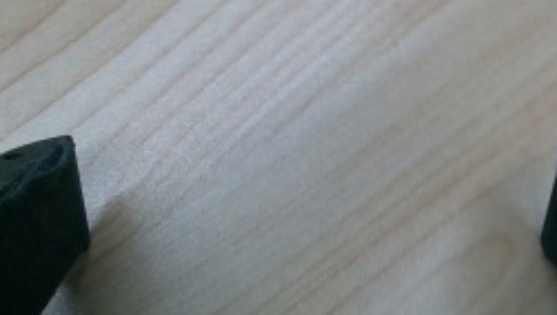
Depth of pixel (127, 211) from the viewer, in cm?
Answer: 9.8 centimetres
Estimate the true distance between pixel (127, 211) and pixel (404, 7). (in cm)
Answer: 8.0 centimetres
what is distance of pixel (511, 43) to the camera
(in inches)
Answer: 4.5 inches
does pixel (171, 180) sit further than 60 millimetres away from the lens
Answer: yes
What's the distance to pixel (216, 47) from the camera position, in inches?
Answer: 4.5 inches
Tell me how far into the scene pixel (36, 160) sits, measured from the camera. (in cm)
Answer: 7.6 centimetres
